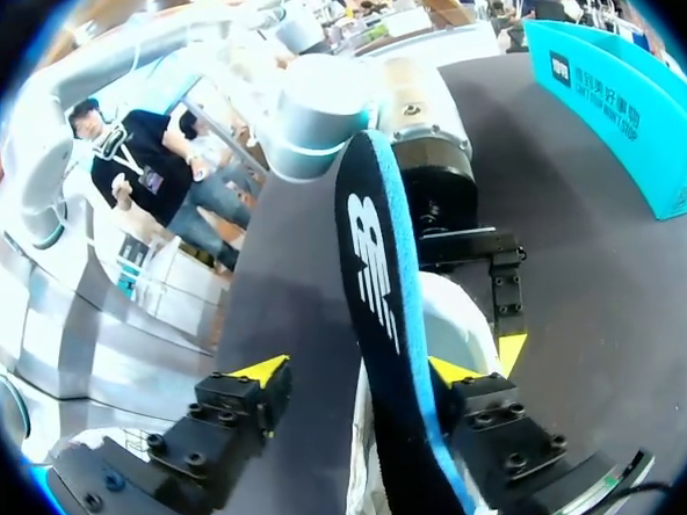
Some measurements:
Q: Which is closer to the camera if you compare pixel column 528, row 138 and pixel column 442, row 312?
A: Pixel column 442, row 312, it seems.
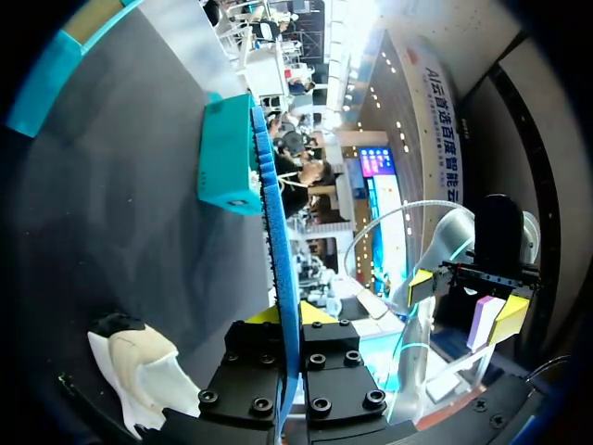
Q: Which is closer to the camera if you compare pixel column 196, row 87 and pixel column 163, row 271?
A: Pixel column 163, row 271, it seems.
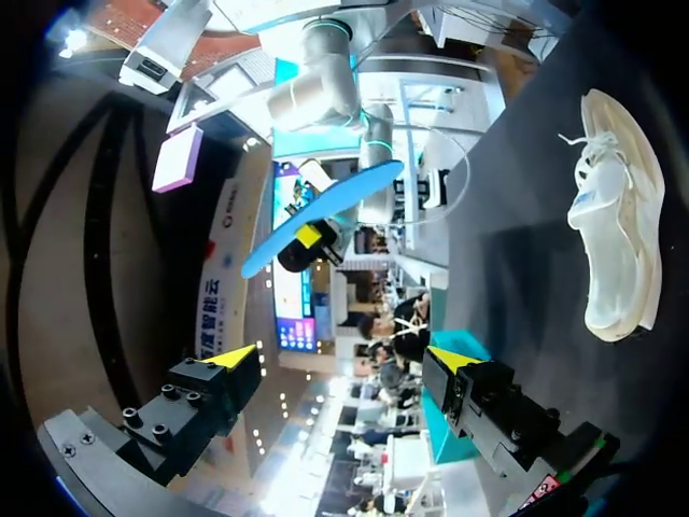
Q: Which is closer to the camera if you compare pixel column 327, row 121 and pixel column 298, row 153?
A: Pixel column 327, row 121, it seems.
